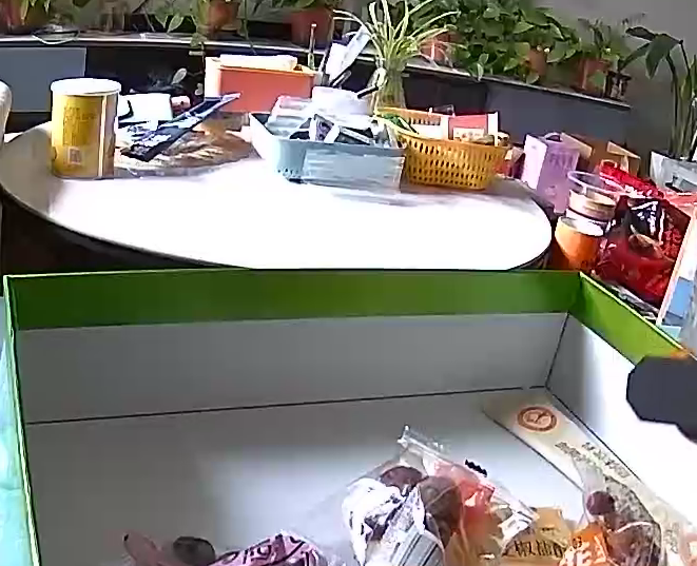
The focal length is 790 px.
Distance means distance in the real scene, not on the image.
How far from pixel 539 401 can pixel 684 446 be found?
0.270ft

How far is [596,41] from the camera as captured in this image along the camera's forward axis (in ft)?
9.512

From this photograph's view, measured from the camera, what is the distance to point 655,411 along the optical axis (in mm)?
181

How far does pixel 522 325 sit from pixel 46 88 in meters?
2.187

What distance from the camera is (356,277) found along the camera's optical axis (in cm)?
34.6

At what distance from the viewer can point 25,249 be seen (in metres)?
0.872

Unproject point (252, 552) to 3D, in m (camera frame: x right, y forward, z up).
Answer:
(-0.027, 0.218, -0.078)

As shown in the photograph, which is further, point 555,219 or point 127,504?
point 555,219

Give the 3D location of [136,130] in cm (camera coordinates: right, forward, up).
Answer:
(-28.8, 106.2, 21.9)

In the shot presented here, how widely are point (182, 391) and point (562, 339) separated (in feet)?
0.665

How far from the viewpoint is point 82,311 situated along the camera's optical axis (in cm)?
29.9

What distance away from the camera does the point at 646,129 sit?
3172 mm

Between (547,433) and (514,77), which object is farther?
(514,77)

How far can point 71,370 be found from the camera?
1.007 ft

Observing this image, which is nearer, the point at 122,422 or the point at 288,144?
the point at 122,422

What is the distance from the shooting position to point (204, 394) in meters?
0.339

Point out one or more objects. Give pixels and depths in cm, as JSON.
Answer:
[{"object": "green box", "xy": [282, 298], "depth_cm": 33.6}, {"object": "round white table", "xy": [303, 225], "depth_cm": 89.3}]

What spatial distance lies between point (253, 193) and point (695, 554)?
2.500 feet
